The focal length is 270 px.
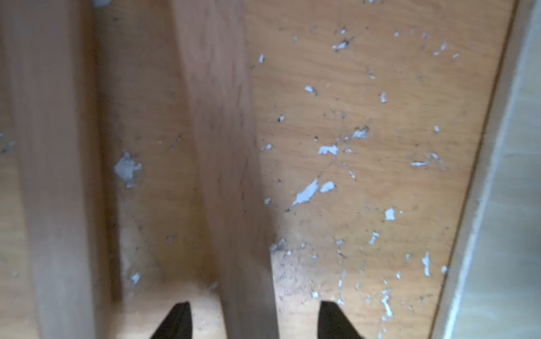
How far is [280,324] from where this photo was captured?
0.126m

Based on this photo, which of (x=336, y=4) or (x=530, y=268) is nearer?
(x=336, y=4)

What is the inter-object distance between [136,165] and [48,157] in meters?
0.026

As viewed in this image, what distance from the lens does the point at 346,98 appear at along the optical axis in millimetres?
116

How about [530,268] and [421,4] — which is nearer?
[421,4]

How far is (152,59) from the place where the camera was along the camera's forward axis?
8.9 centimetres

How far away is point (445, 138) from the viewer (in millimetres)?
135

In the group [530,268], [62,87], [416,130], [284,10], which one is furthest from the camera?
[530,268]

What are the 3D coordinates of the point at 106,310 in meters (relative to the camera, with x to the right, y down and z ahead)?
(-0.061, 0.049, 0.095)

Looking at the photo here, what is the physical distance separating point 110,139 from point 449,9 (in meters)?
0.148

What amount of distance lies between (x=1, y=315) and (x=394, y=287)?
16.8 centimetres

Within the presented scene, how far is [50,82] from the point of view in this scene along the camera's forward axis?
0.076 metres

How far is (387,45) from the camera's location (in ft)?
0.384

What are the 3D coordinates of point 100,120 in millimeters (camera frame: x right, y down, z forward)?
(-59, -16, 88)

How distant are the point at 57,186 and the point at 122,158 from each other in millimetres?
21

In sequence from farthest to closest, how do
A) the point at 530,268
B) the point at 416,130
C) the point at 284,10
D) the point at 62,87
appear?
the point at 530,268
the point at 416,130
the point at 284,10
the point at 62,87

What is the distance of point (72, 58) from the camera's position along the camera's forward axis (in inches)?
3.01

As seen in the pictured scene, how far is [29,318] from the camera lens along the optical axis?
0.092 meters

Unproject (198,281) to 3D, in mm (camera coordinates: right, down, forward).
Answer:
(-30, 43, 110)

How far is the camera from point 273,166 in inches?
4.37

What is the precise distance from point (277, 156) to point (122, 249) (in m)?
0.069

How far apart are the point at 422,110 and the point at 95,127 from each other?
0.443 feet

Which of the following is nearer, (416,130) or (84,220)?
(84,220)
